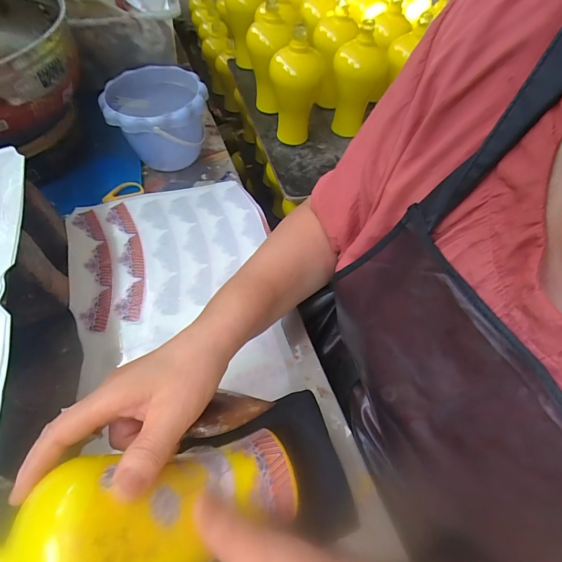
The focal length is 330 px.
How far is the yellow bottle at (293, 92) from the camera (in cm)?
67.1
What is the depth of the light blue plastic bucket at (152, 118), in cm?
55.7
